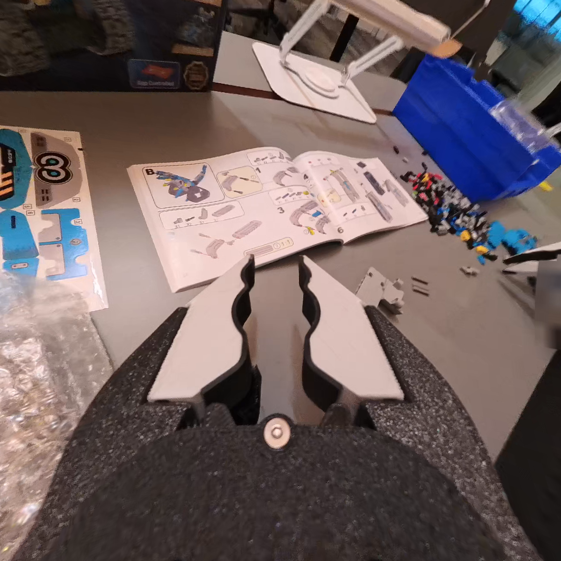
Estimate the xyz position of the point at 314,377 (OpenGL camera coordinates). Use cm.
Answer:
(1.1, -3.0, -7.2)

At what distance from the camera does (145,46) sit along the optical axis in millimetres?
224

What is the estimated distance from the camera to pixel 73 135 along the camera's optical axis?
0.201 m

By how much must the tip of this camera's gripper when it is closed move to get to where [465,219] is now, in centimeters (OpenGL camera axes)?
(29.7, 8.4, -22.6)

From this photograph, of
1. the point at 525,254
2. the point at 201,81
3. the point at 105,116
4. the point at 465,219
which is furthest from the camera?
the point at 465,219

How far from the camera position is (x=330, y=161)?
30.4 centimetres

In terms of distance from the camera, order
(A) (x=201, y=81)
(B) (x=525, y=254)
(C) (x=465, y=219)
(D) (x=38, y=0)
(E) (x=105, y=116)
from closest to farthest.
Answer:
1. (D) (x=38, y=0)
2. (E) (x=105, y=116)
3. (A) (x=201, y=81)
4. (B) (x=525, y=254)
5. (C) (x=465, y=219)

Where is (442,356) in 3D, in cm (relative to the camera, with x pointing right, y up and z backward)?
(16.6, -7.8, -24.1)

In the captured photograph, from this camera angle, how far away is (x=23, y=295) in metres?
0.111

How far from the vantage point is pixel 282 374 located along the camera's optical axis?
0.174 metres

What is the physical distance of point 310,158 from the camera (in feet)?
0.955

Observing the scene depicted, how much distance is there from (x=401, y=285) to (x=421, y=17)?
351mm

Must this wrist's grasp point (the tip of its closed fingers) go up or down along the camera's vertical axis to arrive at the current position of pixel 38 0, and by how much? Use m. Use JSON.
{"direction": "up", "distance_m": 0.185}

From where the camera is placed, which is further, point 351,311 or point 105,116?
point 105,116

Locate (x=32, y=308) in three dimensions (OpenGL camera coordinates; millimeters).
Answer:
(-116, -13, -110)

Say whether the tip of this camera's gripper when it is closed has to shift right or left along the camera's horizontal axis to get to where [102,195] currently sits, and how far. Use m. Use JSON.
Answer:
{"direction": "left", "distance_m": 0.141}

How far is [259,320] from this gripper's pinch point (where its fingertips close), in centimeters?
6.0

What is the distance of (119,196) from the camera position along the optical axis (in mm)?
191

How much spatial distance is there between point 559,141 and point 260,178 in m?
3.077

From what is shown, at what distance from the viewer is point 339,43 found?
1.901 meters

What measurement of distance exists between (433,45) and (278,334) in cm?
46.9

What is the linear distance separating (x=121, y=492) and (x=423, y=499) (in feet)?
0.180

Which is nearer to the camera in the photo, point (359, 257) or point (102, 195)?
point (102, 195)

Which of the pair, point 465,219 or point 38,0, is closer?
point 38,0

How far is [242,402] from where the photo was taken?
156 mm

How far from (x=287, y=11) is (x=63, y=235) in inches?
134.48

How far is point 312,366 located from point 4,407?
0.115 metres
